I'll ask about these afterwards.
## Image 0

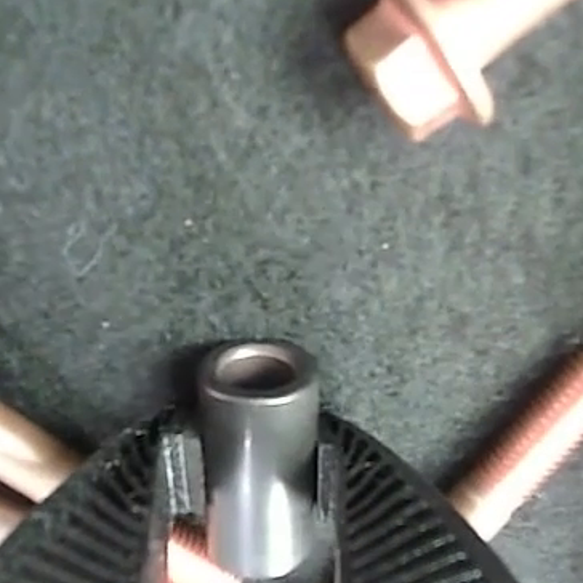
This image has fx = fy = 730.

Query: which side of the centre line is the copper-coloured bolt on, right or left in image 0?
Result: Right.
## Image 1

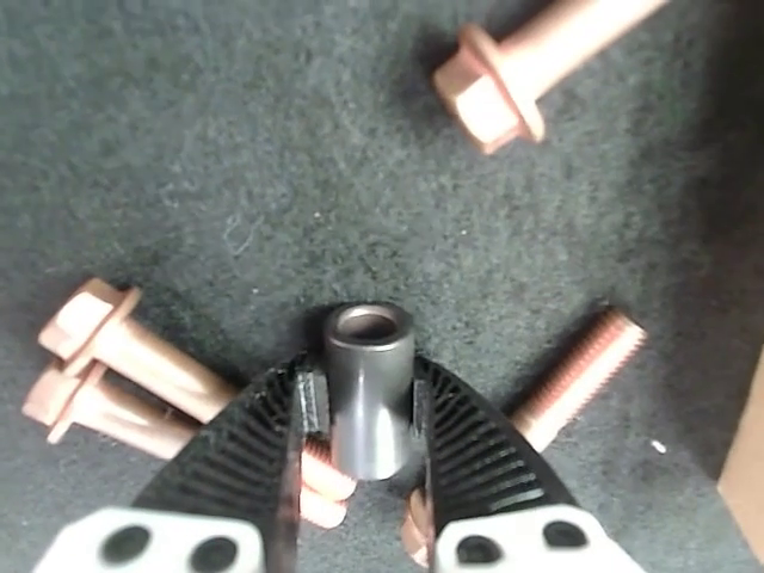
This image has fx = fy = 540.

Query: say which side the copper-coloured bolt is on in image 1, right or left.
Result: Right.
